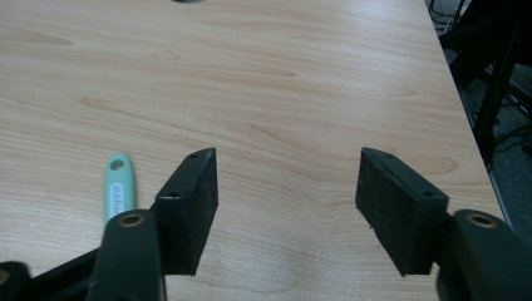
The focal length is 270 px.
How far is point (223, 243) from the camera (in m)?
0.141
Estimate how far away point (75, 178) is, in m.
0.153
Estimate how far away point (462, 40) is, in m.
1.029
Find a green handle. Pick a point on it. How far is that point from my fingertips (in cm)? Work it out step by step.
Where the fingertips would meet: at (287, 166), depth ~ 11.2 cm
Green handle: at (118, 188), depth ~ 14.4 cm
Ahead = object depth - fingertip depth = 14.4 - 11.2 = 3.2 cm
Right of the fingertips ~ -8.7 cm
Down from the fingertips ~ 1.4 cm
Straight-line distance = sqrt(ahead**2 + right**2 + down**2) = sqrt(3.2**2 + (-8.7)**2 + 1.4**2) = 9.4 cm
